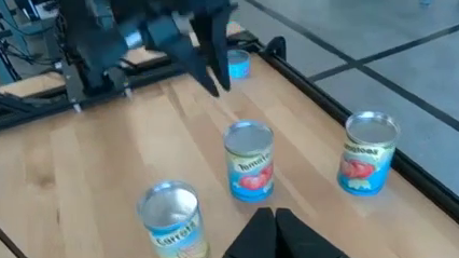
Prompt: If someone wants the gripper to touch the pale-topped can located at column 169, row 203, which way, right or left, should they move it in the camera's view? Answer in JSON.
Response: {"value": "left"}

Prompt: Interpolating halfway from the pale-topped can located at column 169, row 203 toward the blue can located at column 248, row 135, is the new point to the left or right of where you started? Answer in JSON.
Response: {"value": "right"}

